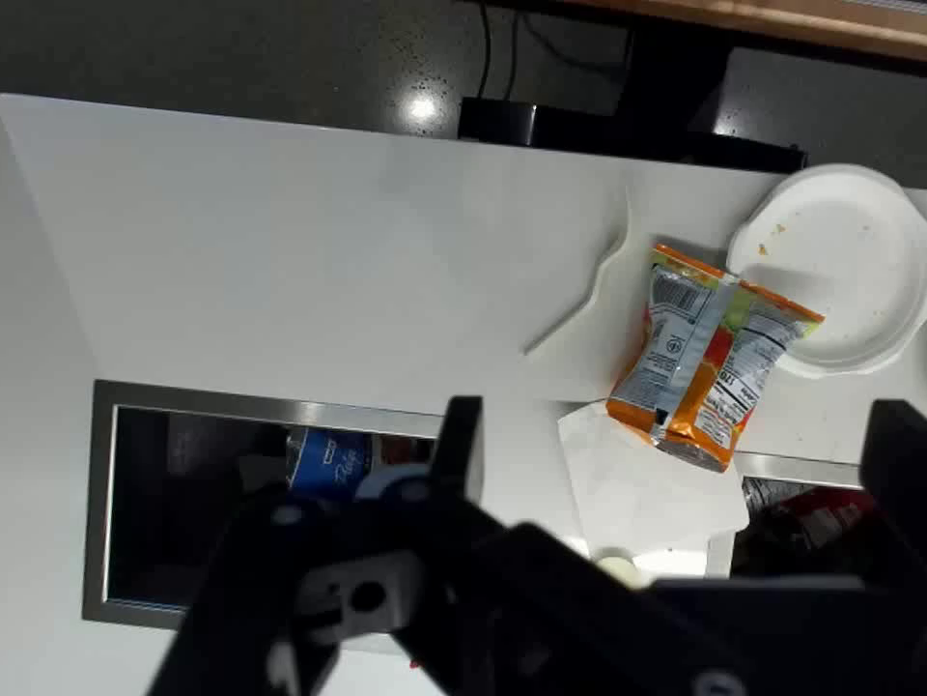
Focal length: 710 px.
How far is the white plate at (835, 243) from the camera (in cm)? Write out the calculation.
Physical size ≈ 14.7 cm
Edges: (793, 176), (888, 362)
Size in the image = √((888 - 793)² + (362 - 176)²) = 209 px
Distance = focal length × physical size / size in the image = 710 × 14.7 / 209 = 49.9 cm
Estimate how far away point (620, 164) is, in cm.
51.0
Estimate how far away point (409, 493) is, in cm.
11.4
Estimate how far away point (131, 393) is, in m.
0.541
